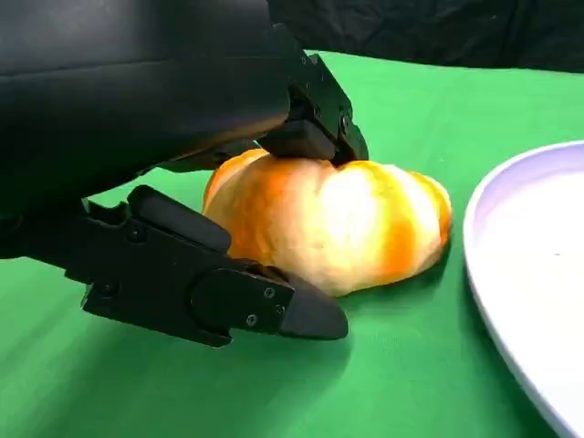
Estimate the true distance between the surface at (x=275, y=348) and the bread near (x=338, y=224). [centimeters] -> 4.8 cm.
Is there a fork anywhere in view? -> No, there's no fork in view.
Looking at this photo, what's the depth of the bread near (x=338, y=224)? [centimeters] -> 11.8 cm.
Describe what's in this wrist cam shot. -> A black gripper has its fingers around a shiny orange-and-cream bread roll on a green surface, with part of a pale round dish at the right.
